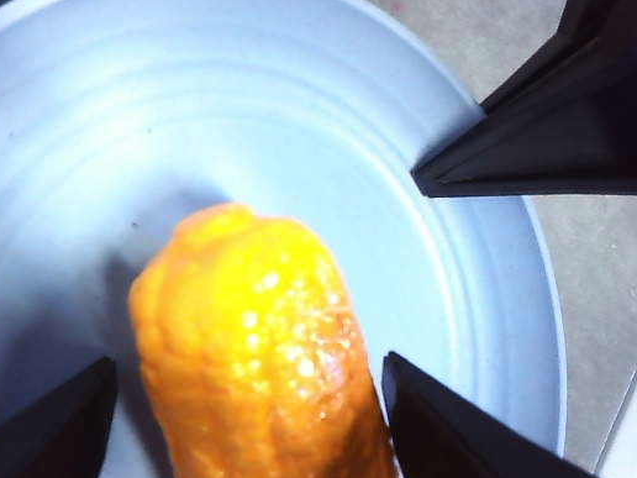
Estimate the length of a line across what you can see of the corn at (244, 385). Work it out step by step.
Real size ≈ 4.4 cm
Edges: (152, 409), (366, 354)
Size in pixels = sqrt((366 - 152)^2 + (409 - 354)^2) = 221 px
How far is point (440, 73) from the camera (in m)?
0.172
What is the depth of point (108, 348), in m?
0.149
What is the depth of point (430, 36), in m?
0.355
